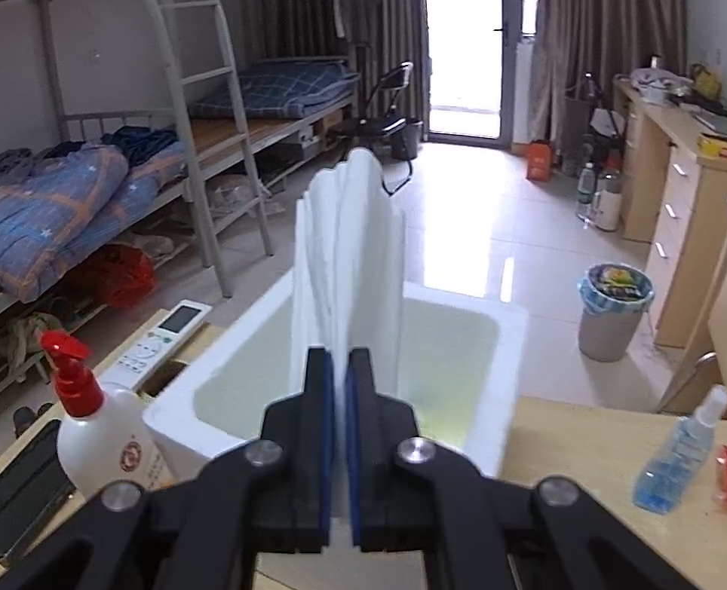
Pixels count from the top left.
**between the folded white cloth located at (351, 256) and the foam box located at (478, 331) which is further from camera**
foam box

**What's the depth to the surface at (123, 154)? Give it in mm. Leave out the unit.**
1540

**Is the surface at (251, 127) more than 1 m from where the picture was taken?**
yes

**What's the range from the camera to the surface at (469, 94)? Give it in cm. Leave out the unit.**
338

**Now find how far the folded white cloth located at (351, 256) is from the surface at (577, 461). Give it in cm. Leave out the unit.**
35

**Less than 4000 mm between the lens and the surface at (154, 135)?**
yes

